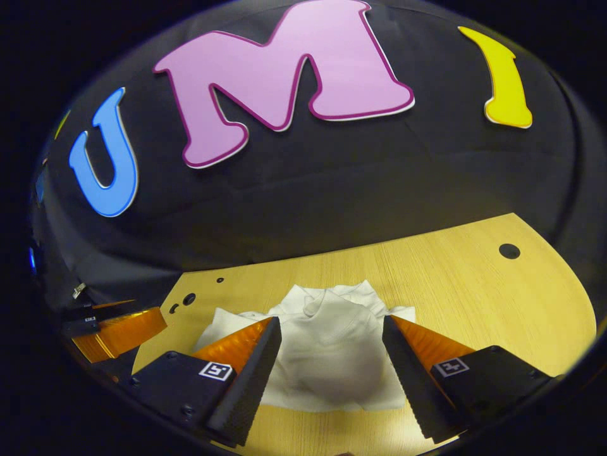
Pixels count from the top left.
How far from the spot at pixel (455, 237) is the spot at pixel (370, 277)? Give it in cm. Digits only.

24.3

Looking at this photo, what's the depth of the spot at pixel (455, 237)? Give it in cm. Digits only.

38.6

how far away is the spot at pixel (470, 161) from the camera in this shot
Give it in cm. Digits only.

28.0

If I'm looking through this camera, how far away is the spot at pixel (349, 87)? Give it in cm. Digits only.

21.8

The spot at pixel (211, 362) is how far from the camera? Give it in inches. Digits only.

2.8

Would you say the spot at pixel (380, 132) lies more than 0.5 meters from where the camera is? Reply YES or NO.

NO.

